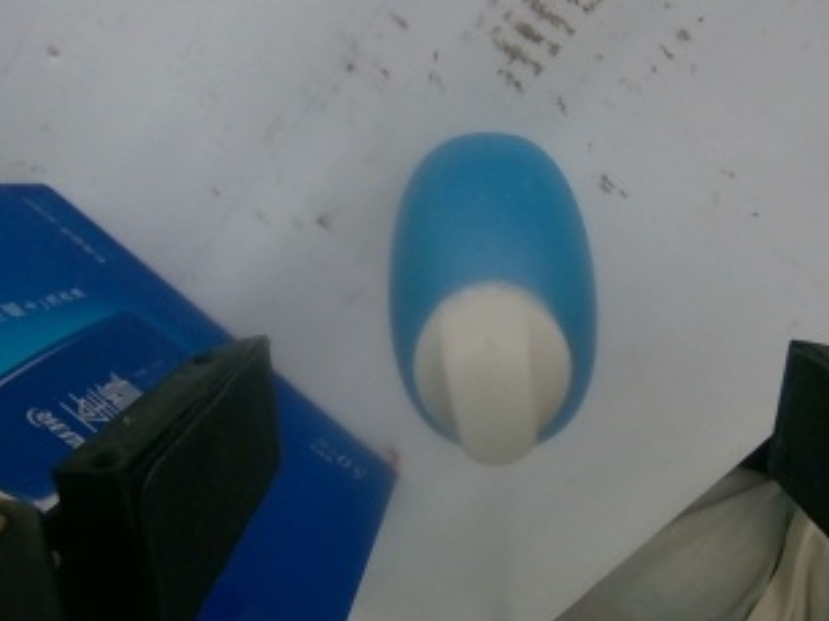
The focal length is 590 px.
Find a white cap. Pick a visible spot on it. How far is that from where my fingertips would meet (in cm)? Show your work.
Where the fingertips would meet: at (514, 363), depth ≈ 11.4 cm
White cap: at (495, 357), depth ≈ 11.4 cm
Forward = object depth - fingertip depth = 11.4 - 11.4 = 0.0 cm
Right of the fingertips ≈ -0.4 cm
Down from the fingertips ≈ -0.1 cm
Distance = √(forward² + right² + down²) = √(0.0² + (-0.4)² + (-0.1)²) = 0.4 cm
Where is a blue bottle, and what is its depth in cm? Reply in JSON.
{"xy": [490, 282], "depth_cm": 12.7}
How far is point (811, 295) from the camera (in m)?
0.300
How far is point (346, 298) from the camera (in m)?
0.314
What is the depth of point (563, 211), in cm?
28.7
